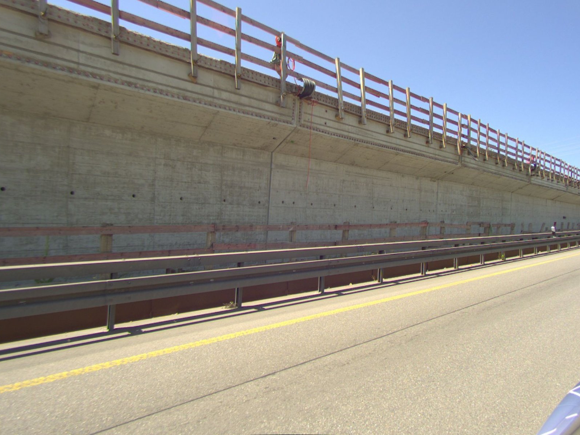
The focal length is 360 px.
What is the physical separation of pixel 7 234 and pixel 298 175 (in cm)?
754

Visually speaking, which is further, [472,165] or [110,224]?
[472,165]

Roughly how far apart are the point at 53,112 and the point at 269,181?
214 inches

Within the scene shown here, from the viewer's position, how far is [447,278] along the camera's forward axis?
355 inches

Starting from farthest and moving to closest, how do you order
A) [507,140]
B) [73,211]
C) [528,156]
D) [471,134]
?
1. [528,156]
2. [507,140]
3. [471,134]
4. [73,211]

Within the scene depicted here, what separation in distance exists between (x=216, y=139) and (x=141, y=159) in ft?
6.52

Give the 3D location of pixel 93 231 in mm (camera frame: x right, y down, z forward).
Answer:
(-3463, 232, 6374)

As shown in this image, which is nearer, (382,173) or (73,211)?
(73,211)

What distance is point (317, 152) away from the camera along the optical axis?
1153cm

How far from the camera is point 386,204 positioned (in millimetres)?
14450

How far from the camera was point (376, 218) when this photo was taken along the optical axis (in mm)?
13991

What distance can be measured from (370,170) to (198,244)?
7.47 metres

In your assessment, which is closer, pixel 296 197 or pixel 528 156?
pixel 296 197

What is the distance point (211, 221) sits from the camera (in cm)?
944

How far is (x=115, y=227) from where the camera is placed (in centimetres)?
658

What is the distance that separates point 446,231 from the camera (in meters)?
17.7

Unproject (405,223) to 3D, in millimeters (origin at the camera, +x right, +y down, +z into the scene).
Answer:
(4010, 211, 12496)

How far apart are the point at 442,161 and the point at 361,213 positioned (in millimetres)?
4811

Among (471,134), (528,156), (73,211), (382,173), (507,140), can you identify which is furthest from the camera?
(528,156)

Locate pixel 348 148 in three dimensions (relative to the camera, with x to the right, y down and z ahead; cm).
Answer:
(194, -220, 1188)

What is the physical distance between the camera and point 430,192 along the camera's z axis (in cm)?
1661

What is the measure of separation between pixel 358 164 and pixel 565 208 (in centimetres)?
2969

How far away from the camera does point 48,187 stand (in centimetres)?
716
